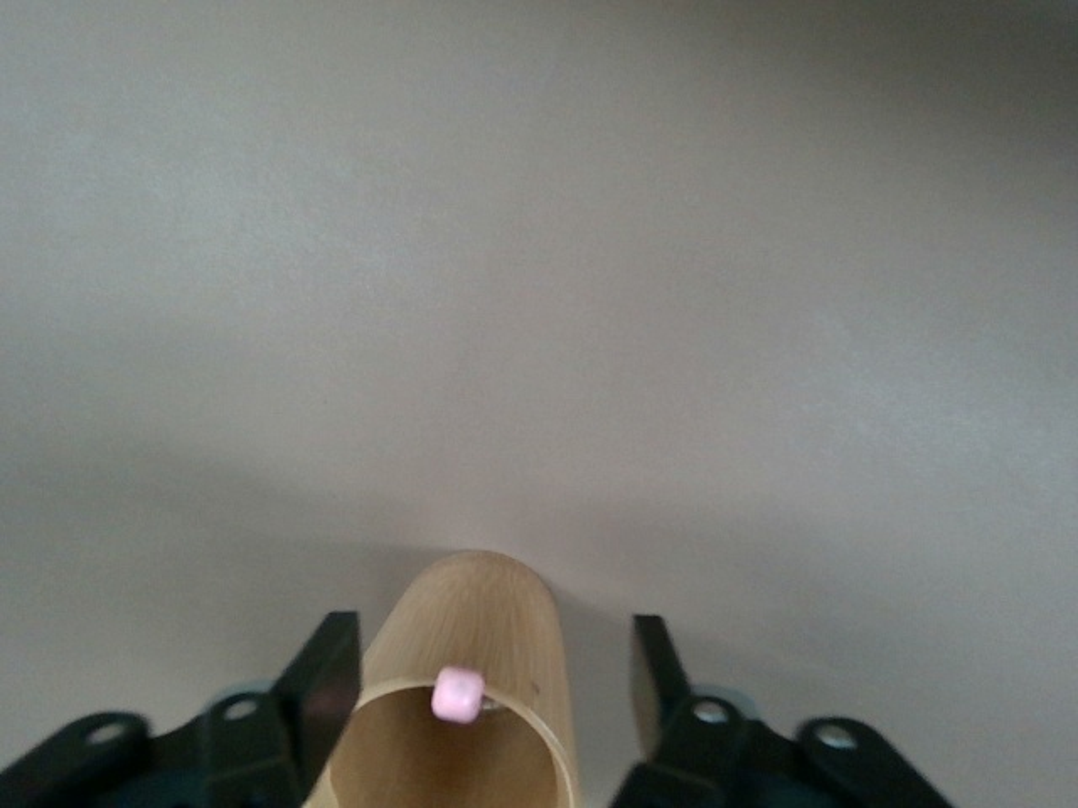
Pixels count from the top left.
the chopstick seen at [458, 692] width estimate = 1.4 centimetres
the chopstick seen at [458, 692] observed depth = 17.9 centimetres
